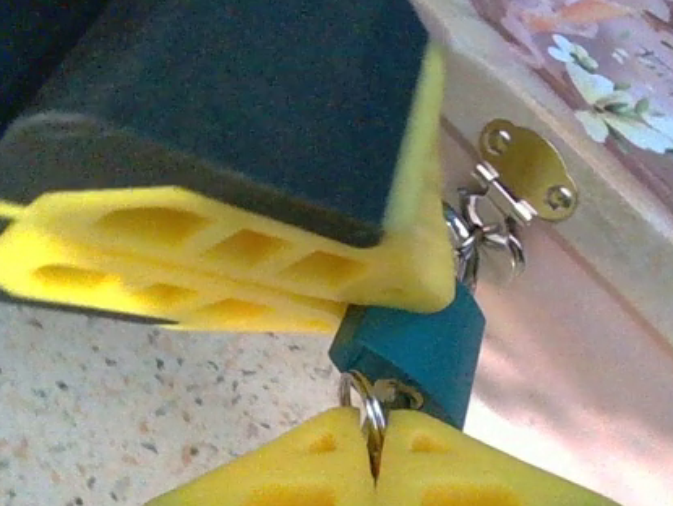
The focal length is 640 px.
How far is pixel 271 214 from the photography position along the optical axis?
0.062 meters

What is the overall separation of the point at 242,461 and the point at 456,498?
26mm

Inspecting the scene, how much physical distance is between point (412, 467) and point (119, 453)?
0.297 feet

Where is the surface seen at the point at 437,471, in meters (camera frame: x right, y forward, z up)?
(0.012, 0.074, -0.025)

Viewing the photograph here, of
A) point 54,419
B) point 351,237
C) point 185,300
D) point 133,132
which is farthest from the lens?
point 54,419

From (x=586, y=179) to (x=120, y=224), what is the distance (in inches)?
3.23

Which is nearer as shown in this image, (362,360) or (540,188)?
(362,360)

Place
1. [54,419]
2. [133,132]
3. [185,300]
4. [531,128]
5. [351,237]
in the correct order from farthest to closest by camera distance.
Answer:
[54,419], [531,128], [185,300], [351,237], [133,132]

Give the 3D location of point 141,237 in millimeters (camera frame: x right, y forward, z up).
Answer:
(-20, 66, 2)

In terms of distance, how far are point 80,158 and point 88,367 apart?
0.376ft

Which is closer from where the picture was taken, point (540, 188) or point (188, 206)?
point (188, 206)

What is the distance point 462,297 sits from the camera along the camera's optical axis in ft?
0.342

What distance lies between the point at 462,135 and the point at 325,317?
5.4 cm

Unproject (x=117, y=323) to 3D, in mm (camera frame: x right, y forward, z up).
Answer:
(-54, 161, -17)

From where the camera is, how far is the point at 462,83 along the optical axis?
0.124 meters

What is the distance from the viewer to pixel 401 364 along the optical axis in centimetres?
9.1

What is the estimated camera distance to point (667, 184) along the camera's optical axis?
0.374ft

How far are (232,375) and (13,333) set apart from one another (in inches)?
2.03

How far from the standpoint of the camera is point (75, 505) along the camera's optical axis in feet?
0.443

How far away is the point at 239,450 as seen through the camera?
0.495 feet

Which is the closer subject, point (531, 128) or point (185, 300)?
point (185, 300)

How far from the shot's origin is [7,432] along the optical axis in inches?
5.49

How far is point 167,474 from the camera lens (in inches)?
5.66
